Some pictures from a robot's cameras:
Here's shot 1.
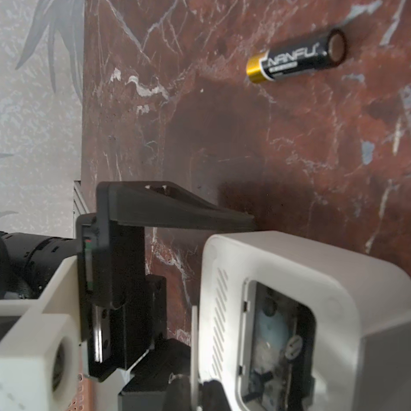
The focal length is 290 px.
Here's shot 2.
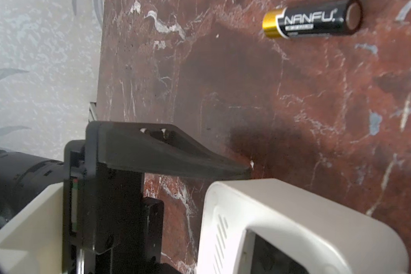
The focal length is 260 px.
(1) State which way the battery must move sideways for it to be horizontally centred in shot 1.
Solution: left
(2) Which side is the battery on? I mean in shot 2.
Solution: right
